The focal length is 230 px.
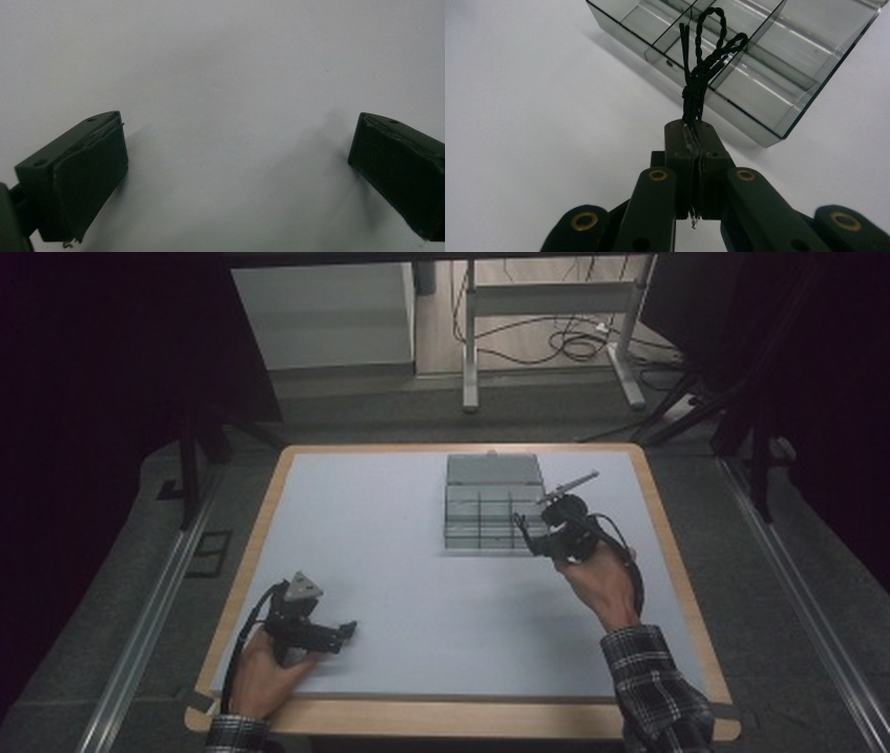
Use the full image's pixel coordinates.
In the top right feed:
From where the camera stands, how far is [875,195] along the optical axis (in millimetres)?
165

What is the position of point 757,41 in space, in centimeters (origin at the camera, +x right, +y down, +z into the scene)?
(8.2, -7.6, 20.6)

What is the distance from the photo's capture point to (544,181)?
0.190 meters

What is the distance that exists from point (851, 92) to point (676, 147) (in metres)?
0.186

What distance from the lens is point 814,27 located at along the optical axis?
205 mm

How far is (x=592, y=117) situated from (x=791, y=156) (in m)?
0.169

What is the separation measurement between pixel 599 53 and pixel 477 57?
13.0 centimetres

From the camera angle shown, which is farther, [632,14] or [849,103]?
[632,14]

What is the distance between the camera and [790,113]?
0.182m

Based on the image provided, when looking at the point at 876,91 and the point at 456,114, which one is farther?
the point at 456,114

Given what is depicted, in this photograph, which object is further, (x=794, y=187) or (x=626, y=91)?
(x=626, y=91)

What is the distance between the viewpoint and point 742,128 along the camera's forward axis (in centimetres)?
17.6

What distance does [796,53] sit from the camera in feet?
0.658

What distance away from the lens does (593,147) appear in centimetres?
19.5

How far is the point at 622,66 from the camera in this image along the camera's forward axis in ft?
0.705

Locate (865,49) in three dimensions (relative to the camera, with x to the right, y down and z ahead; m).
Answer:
(0.175, -0.068, 0.200)

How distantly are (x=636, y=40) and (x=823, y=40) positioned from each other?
0.165 metres

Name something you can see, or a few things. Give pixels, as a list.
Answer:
- black twisted cord [704,57]
- clear compartment box [782,79]
